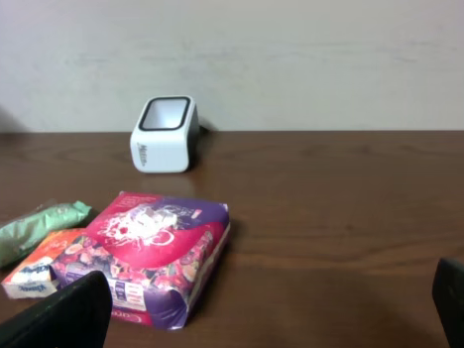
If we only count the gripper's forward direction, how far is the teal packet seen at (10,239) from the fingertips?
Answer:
7.8 in
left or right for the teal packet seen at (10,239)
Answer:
left
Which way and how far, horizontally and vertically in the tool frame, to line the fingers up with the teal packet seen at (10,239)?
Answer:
left 10.3 in, then down 4.9 in
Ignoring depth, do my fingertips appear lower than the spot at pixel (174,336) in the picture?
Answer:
no
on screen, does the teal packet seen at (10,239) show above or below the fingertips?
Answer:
above
